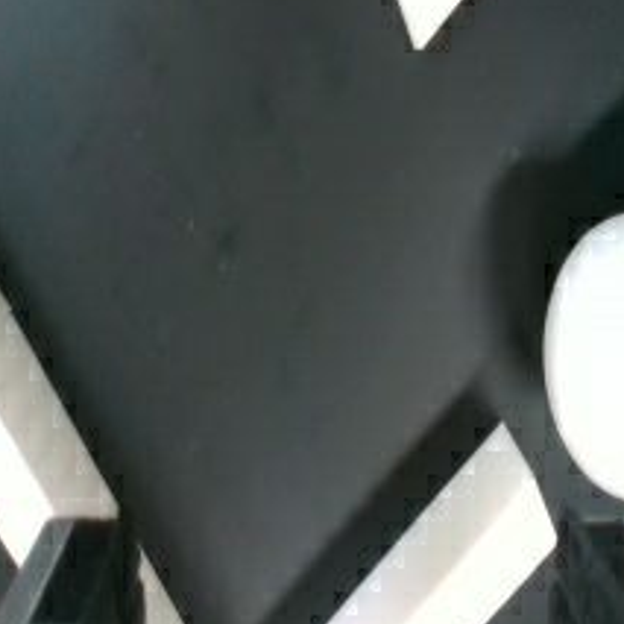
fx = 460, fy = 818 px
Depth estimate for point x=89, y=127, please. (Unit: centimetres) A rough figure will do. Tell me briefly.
The camera is separated from point x=89, y=127 by 18 centimetres.
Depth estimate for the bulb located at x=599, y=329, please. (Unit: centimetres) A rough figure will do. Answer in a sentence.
The camera is separated from the bulb located at x=599, y=329 by 16 centimetres.
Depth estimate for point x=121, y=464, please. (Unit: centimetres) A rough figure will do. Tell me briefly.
The camera is separated from point x=121, y=464 by 21 centimetres.
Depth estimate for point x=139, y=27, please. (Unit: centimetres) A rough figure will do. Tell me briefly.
The camera is separated from point x=139, y=27 by 18 centimetres.
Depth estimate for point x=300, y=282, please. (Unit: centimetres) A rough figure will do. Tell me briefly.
The camera is separated from point x=300, y=282 by 19 centimetres.
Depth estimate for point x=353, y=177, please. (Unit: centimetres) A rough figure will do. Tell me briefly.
The camera is separated from point x=353, y=177 by 19 centimetres.
